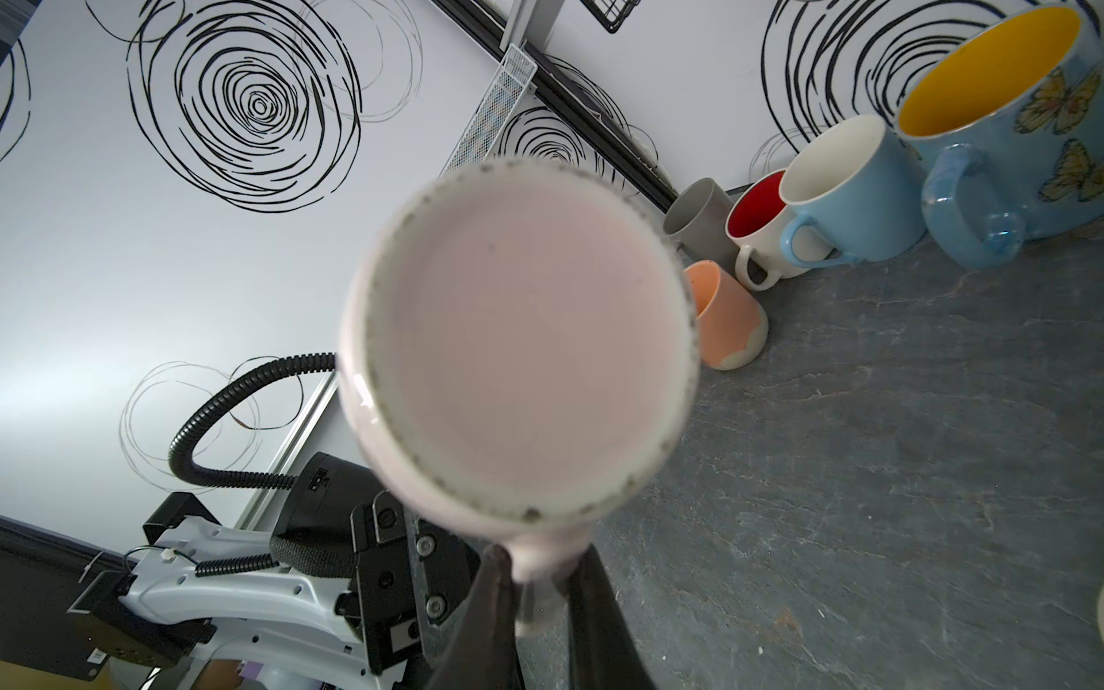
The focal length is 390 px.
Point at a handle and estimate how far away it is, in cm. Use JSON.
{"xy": [986, 245], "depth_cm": 25.3}
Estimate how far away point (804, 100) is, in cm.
47.7
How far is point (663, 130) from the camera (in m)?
0.675
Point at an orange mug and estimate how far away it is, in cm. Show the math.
Position in the image: (730, 312)
Edge pixels: (720, 267), (739, 366)
Span in pixels = √((739 − 720)² + (366 − 267)²) = 101 px
True span ≈ 10.6 cm
Distance from the camera = focal length × true span ÷ span in pixels = 390 × 10.6 ÷ 101 = 40.9 cm
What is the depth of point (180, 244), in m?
0.594
